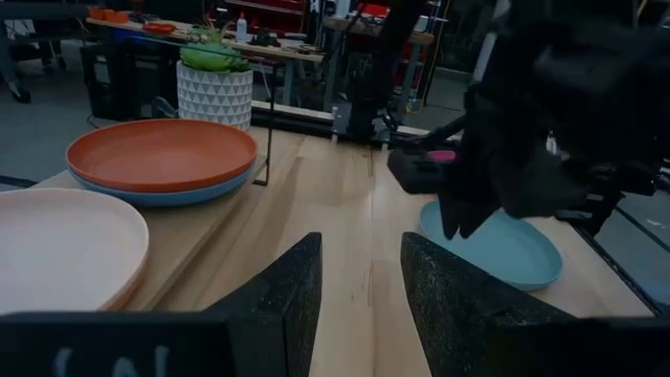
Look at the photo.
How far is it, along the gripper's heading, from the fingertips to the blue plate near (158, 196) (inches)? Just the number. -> 9
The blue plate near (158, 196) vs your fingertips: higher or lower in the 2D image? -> higher
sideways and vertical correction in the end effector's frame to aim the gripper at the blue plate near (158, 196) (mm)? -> 189 to the left / 64 down
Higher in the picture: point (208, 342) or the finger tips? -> the finger tips
